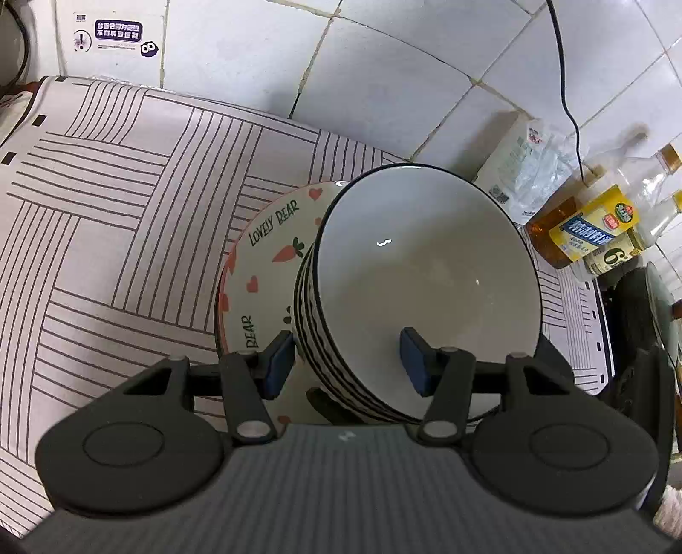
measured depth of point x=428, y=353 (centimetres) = 11.2
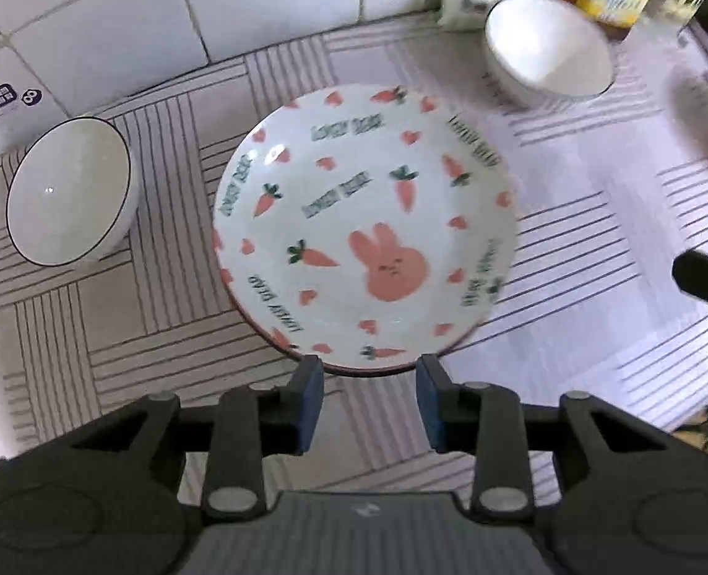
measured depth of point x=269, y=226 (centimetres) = 31.3
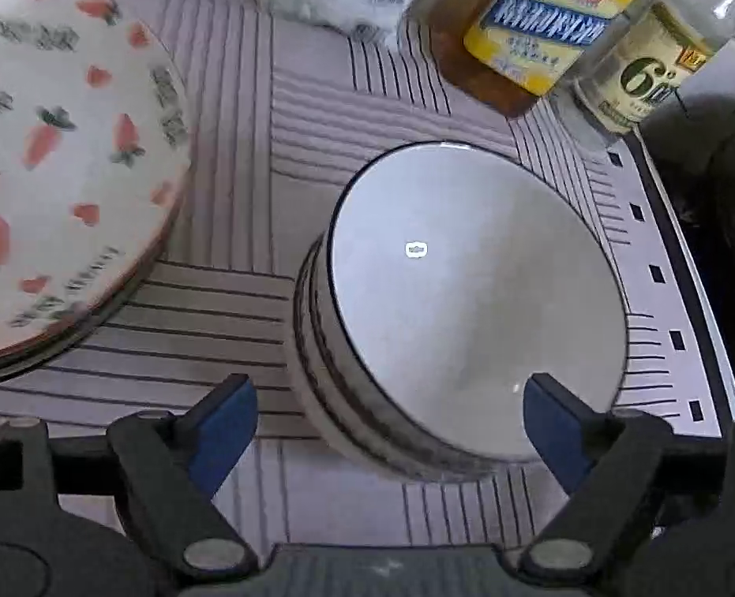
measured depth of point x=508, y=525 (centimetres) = 27.5
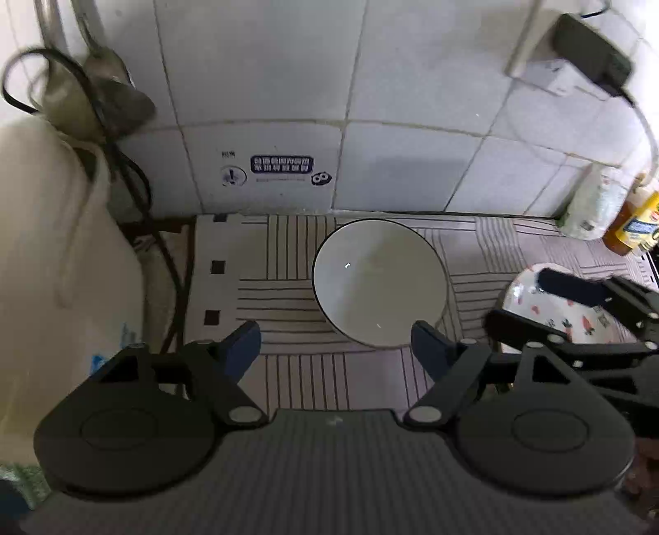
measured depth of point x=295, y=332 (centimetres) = 25.4
